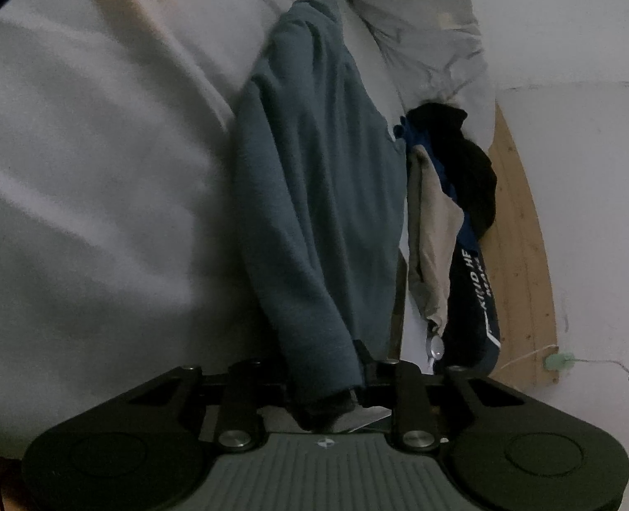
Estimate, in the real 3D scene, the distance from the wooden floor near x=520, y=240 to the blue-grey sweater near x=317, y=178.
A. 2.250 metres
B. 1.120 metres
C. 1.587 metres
B. 1.120 metres
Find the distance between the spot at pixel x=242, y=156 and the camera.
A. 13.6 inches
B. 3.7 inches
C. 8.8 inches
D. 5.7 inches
D. 5.7 inches
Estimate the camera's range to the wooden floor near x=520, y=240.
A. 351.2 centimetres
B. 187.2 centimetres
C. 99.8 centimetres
C. 99.8 centimetres
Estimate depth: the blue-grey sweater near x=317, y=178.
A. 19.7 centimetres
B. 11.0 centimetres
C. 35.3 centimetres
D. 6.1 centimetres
A. 19.7 centimetres
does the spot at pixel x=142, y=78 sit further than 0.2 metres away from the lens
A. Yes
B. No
B. No
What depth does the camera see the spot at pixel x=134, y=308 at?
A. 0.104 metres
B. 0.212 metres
A. 0.104 metres
